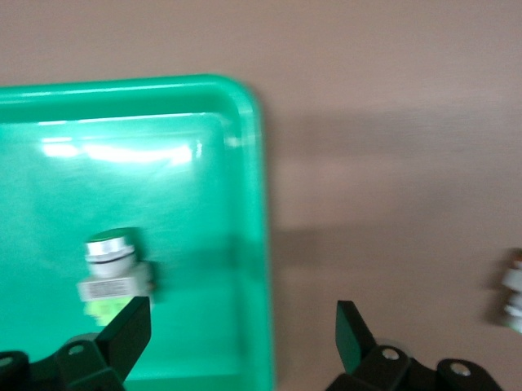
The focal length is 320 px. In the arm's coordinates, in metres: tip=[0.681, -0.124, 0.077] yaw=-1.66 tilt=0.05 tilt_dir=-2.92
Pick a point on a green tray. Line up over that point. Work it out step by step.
Green tray: pixel (259, 244)
Where the gripper would land: (247, 273)
Gap right in the image ~ 0.010 m
Gap up in the image ~ 0.024 m
Image right, in the arm's axes = (cos(yaw), sin(yaw)) = (cos(-1.66), sin(-1.66)) = (-0.089, -0.996)
Image up, in the arm's axes = (-sin(yaw), cos(yaw)) = (0.996, -0.089)
Move = gap right * image right + gap up * image up = 0.010 * (-0.089, -0.996) + 0.024 * (0.996, -0.089) = (0.023, -0.012) m
Goal = tip + move = (0.681, -0.124) + (0.023, -0.012) = (0.704, -0.136) m
Length of the move = sqrt(0.023**2 + (-0.012)**2) = 0.026 m
Already lined up (within 0.02 m)? 0.026 >= 0.02, so no
